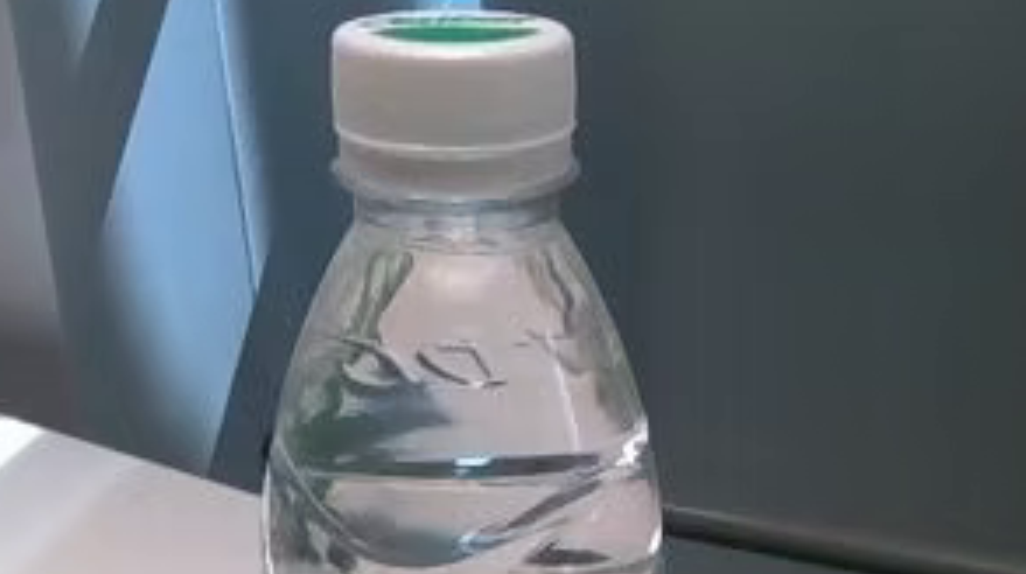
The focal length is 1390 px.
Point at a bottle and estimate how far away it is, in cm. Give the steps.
Position in the image: (460, 449)
Edge pixels: (267, 479), (653, 479)
Apparent span = 653 − 267 = 386 px
Actual span ≈ 5.2 cm
Depth = focal length × actual span ÷ apparent span = 1390 × 5.2 ÷ 386 = 18.7 cm
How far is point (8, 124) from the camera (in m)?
0.585
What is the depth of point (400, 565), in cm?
17.3
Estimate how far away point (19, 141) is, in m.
0.586
